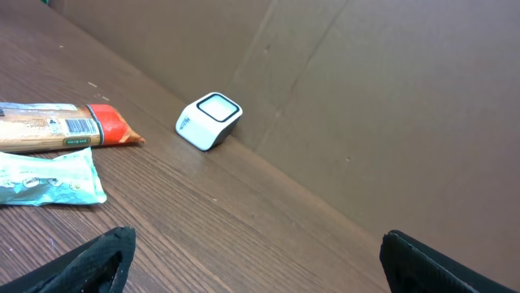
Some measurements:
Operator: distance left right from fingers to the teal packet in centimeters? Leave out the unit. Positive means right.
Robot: -21.6
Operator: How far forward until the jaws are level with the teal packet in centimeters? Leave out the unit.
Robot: 14.7
